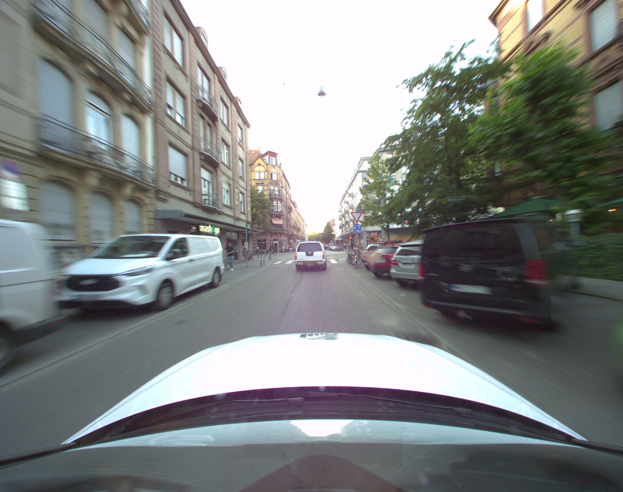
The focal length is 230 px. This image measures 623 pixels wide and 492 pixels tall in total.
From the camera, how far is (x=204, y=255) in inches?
307

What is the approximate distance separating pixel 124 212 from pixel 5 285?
8129 mm

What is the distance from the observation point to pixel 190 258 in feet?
22.6

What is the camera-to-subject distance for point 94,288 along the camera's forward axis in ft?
16.5

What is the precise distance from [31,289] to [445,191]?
14.1 m

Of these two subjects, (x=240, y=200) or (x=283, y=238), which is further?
(x=283, y=238)

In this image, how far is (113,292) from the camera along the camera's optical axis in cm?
486

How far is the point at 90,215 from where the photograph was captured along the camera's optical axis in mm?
7997

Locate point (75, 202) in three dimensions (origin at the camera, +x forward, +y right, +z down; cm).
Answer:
(774, -798, -139)

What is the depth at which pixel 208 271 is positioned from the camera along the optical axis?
8.09 metres

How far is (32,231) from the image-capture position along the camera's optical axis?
3.21m

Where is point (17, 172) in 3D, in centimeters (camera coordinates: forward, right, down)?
(473, -604, -144)

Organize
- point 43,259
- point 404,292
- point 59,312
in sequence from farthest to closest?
1. point 404,292
2. point 59,312
3. point 43,259

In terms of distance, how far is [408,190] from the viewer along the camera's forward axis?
41.0ft

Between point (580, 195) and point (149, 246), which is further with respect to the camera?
point (580, 195)

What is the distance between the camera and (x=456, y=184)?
1371 cm

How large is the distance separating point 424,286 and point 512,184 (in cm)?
1285

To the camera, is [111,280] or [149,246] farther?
[149,246]

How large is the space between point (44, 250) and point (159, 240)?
10.6ft

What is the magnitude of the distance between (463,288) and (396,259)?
382cm

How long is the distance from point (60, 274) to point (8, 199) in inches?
104

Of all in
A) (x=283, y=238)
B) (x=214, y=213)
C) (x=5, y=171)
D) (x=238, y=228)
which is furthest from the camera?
(x=283, y=238)

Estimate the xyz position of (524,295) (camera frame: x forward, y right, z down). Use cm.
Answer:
(342, 306, 74)
